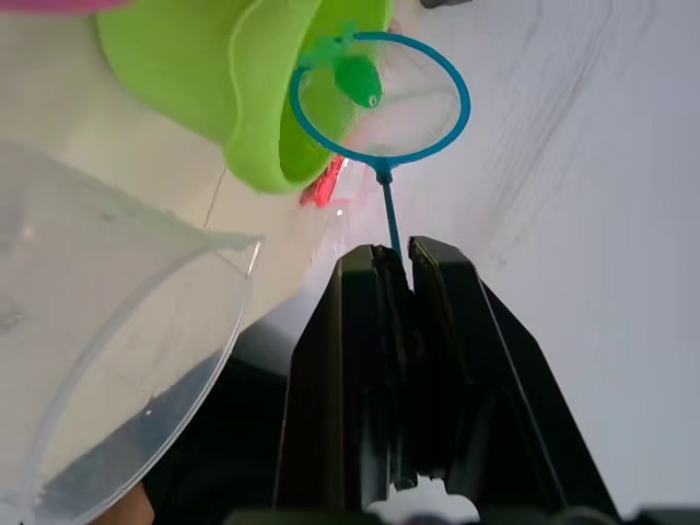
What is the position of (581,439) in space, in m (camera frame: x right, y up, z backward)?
(0.032, -0.025, -0.059)

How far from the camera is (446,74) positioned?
18.5 centimetres

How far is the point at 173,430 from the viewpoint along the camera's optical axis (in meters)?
0.150

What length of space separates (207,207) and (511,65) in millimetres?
513

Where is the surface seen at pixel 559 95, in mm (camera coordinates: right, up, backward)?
(297, 233, -601)

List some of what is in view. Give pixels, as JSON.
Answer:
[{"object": "net", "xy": [384, 96]}]

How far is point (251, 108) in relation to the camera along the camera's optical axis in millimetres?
154

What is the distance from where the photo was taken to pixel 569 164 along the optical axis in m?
0.614

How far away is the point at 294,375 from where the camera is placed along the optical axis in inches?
2.50

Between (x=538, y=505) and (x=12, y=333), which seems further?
(x=12, y=333)

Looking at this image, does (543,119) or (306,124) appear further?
(543,119)

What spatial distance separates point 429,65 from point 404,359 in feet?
0.517

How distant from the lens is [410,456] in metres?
0.066

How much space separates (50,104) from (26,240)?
0.267 feet

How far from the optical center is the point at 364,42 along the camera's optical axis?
0.587 feet

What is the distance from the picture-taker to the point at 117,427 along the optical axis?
0.480ft

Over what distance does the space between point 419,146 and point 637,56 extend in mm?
567

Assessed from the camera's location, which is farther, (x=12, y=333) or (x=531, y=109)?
(x=531, y=109)
